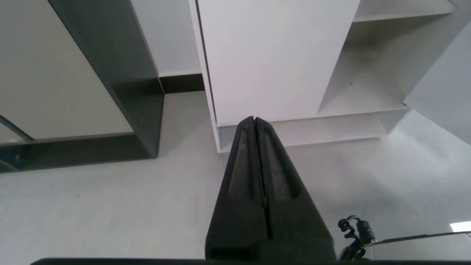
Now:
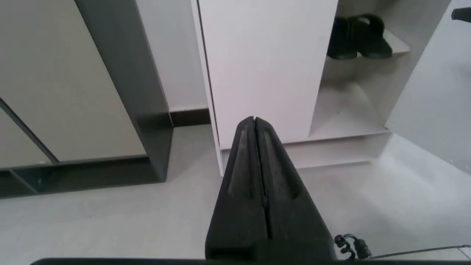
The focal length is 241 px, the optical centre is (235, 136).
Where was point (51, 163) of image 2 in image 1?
[25, 141]
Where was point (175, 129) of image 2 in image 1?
[166, 96]
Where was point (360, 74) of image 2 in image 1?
[381, 37]
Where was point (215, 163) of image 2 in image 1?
[211, 139]
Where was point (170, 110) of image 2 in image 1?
[159, 74]
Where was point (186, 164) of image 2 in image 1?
[179, 137]
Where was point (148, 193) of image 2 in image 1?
[139, 170]
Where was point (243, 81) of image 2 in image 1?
[247, 51]
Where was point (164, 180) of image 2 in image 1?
[155, 156]
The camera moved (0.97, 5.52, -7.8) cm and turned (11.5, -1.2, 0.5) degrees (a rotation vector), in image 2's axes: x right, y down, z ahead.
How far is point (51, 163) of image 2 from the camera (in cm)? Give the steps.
Same point in image 1: (25, 141)
Lens distortion: small
With the camera's turn undone = (25, 141) rotated by (-11.5, 1.2, -0.5) degrees = (29, 192)
Parallax in y = 192 − 163 = 29 px
Pixels from centre = 192 − 136 = 56 px
Depth = (focal length × move down − pixels from centre × move ahead) / parallax = (241 × 5.52 − 56 × (-7.8)) / 29 = (1330.32 − (-436.8)) / 29 = 1767.12 / 29 = 60.9 cm
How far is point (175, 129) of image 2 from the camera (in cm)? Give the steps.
Same point in image 1: (166, 96)
Lens distortion: small
With the camera's turn undone = (166, 96) rotated by (-11.5, 1.2, -0.5) degrees = (172, 145)
Parallax in y = 145 − 129 = 16 px
Pixels from centre = 145 − 136 = 9 px
Depth = (focal length × move down − pixels from centre × move ahead) / parallax = (241 × 5.52 − 9 × (-7.8)) / 16 = (1330.32 − (-70.2)) / 16 = 1400.52 / 16 = 87.5 cm
